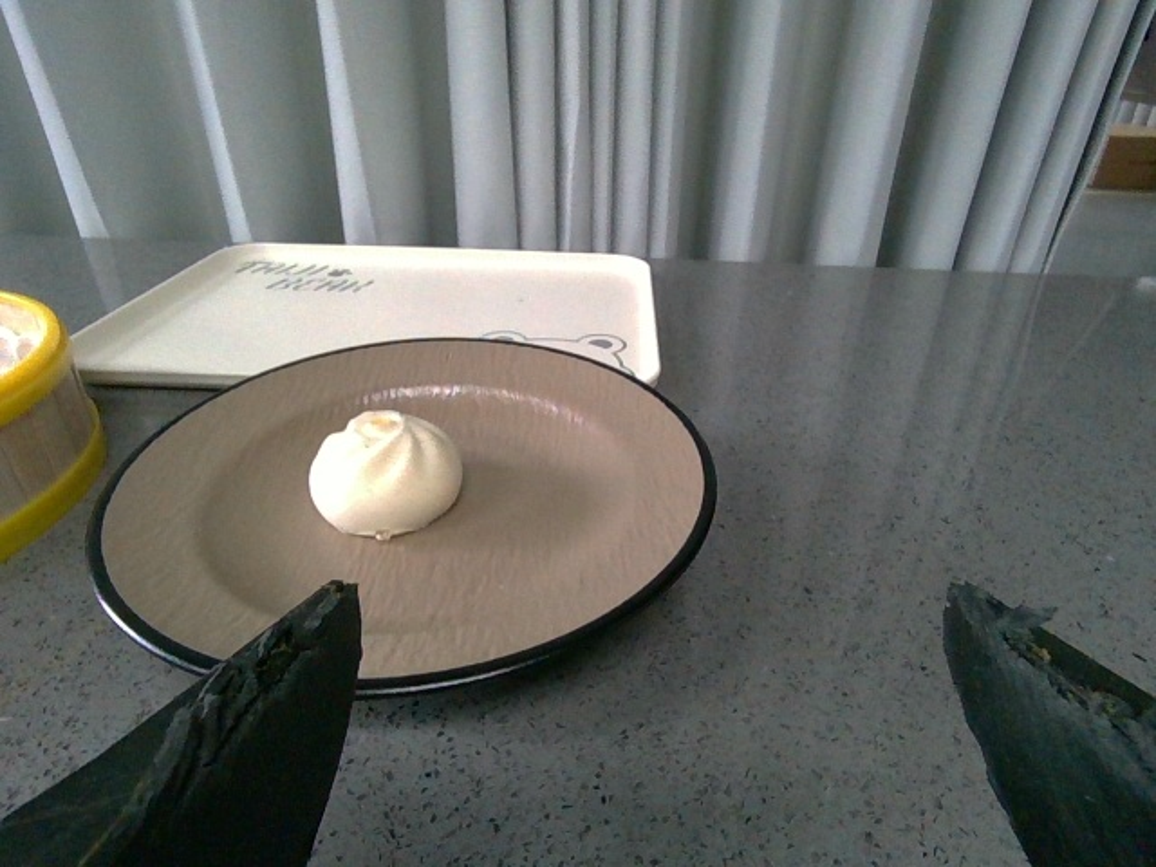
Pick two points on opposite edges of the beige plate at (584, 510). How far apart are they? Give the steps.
True size ≈ 21.1 cm
Opposite edges: (91, 560), (712, 472)
Size in the image = sqrt((712 - 91)^2 + (560 - 472)^2) = 627 px
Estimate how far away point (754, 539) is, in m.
0.318
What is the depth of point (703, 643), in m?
0.263
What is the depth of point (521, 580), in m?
0.250
